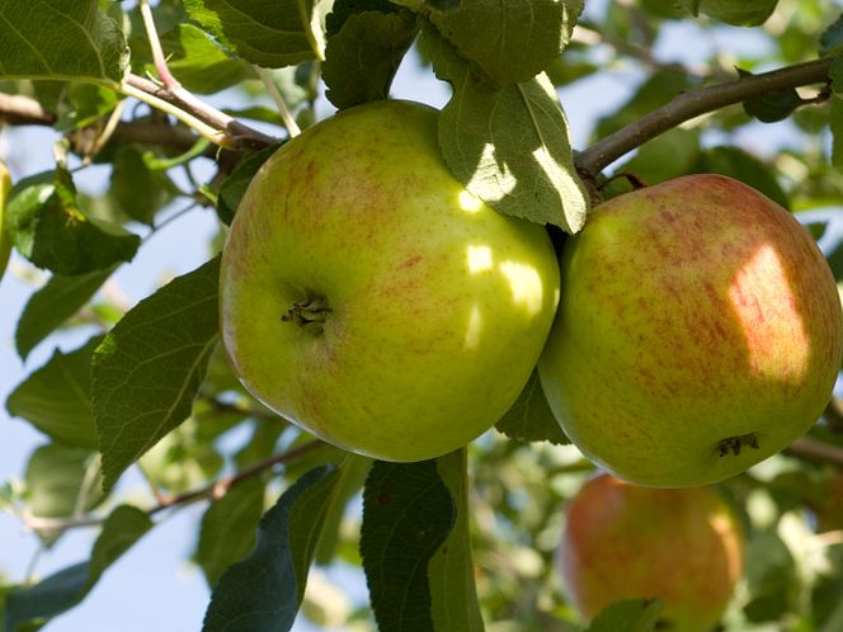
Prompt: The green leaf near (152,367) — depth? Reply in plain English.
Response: I'd say 47.4 centimeters.

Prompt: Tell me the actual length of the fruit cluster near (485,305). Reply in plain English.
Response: It comes to about 14.0 centimeters.

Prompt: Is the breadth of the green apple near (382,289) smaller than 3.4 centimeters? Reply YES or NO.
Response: NO.

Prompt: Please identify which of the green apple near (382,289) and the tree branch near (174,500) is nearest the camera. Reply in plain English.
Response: The green apple, it seems.

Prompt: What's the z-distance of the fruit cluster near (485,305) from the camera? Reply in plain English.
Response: The depth is 40.6 centimeters.

